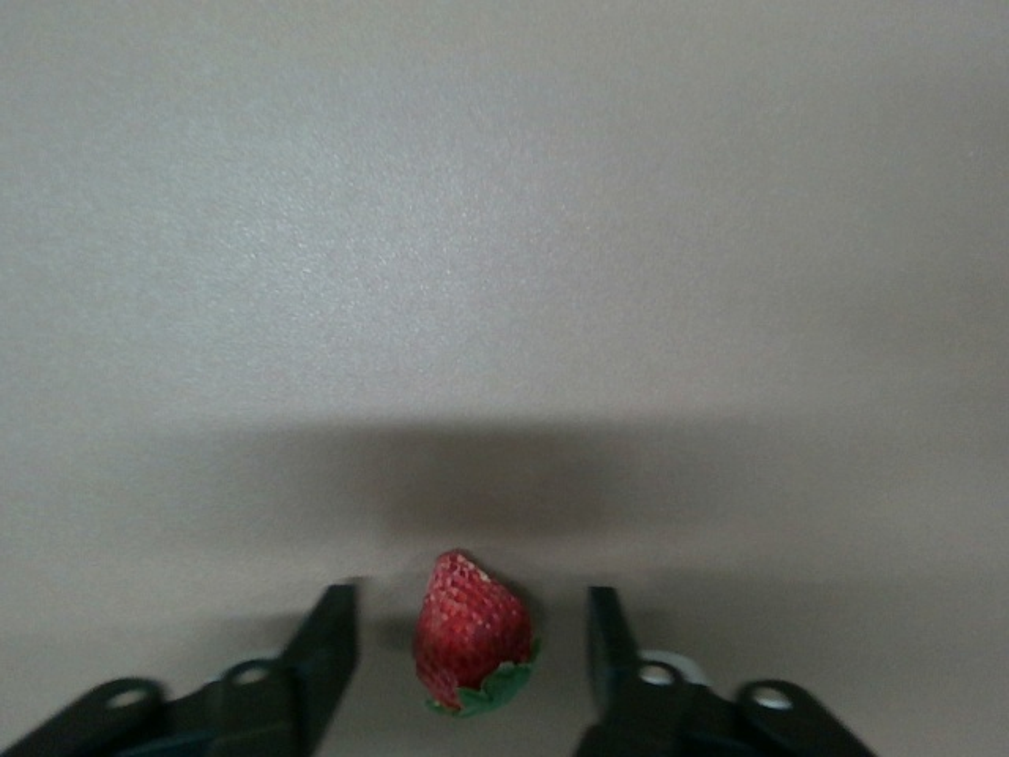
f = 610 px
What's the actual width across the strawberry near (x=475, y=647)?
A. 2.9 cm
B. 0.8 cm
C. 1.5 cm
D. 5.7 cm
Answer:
A. 2.9 cm
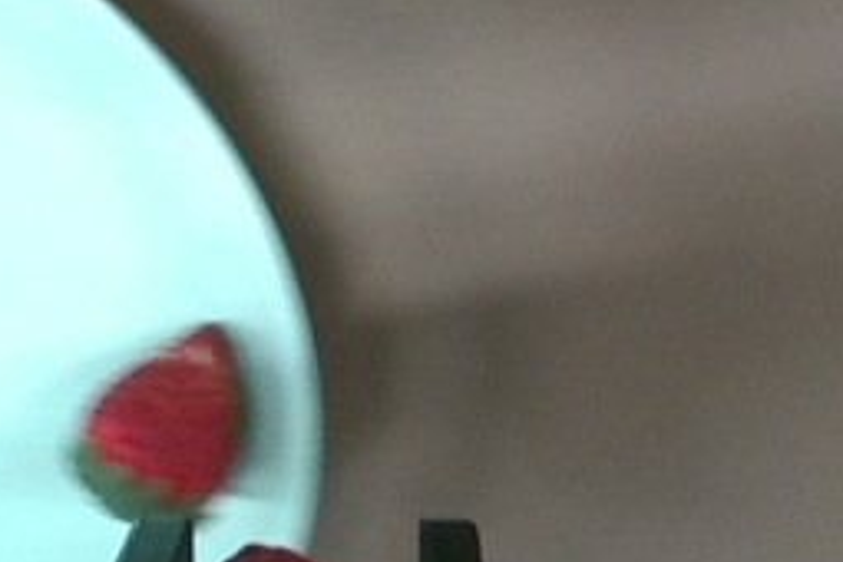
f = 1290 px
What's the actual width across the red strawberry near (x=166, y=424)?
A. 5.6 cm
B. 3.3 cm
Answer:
B. 3.3 cm
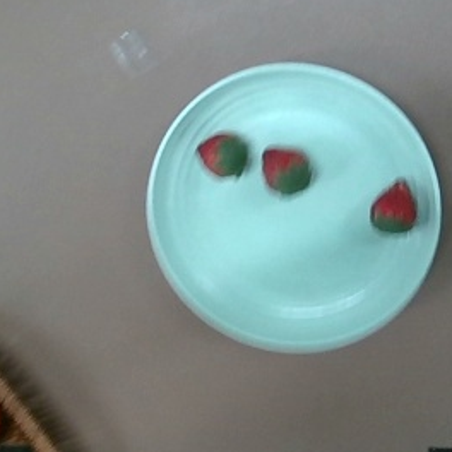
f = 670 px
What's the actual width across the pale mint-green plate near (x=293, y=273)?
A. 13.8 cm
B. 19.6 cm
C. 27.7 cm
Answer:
B. 19.6 cm
